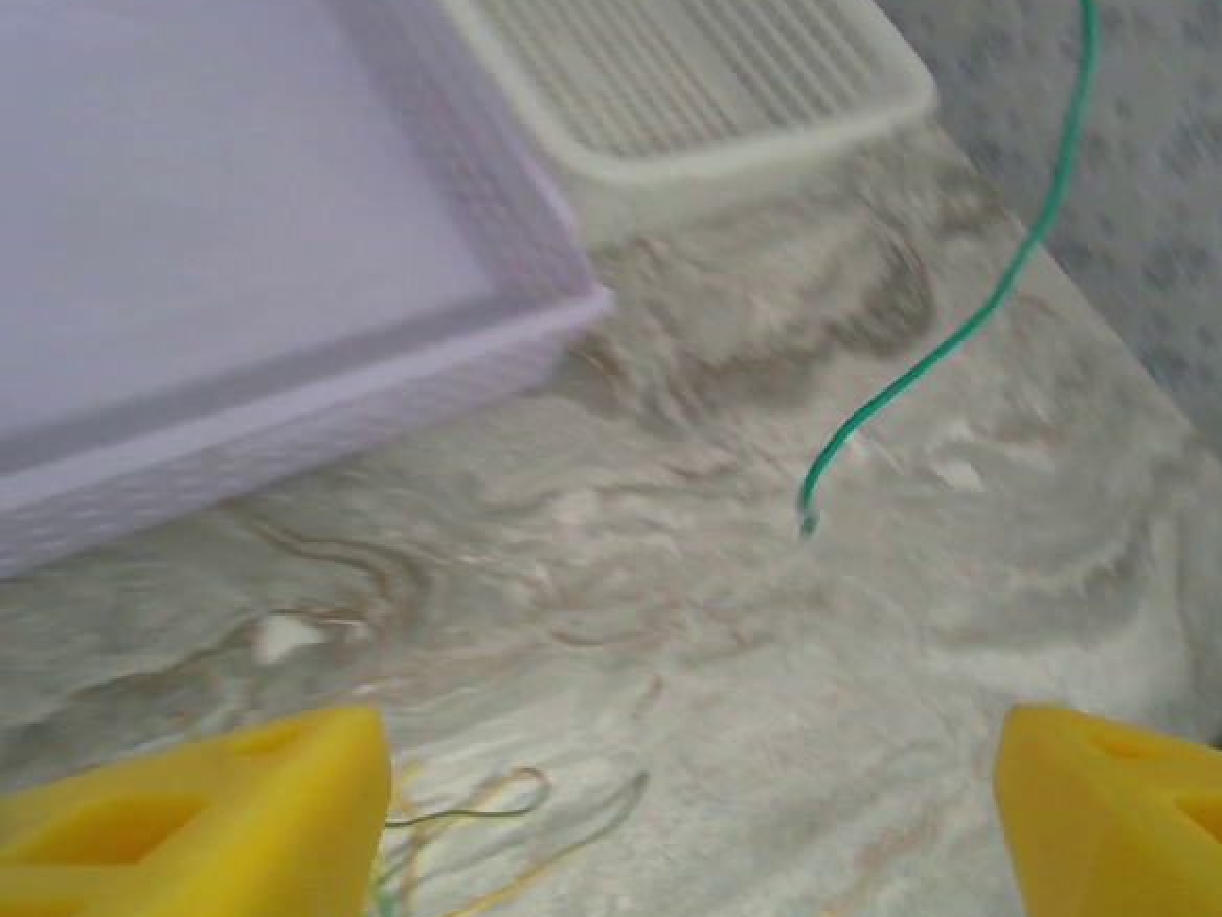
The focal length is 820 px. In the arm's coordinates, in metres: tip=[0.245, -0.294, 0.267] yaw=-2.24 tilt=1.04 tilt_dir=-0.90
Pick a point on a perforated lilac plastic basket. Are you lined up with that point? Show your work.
Perforated lilac plastic basket: at (285, 243)
Spot straight below the gripper: (438, 884)
Error right in the image ≈ -0.113 m
Error up in the image ≈ 0.266 m
Image right, in the arm's axes = (cos(yaw), sin(yaw)) = (cos(-2.24), sin(-2.24)) = (-0.620, -0.784)
Image up, in the arm's axes = (-sin(yaw), cos(yaw)) = (0.784, -0.620)
Move = error right × image right + error up × image up = -0.113 × (-0.620, -0.784) + 0.266 × (0.784, -0.620) = (0.279, -0.076) m
New position = tip + move = (0.245, -0.294) + (0.279, -0.076) = (0.524, -0.370) m
Distance to move = √(0.279² + (-0.076)²) = 0.289 m
Lined up (within 0.02 m)? 0.289 ≥ 0.02, so no
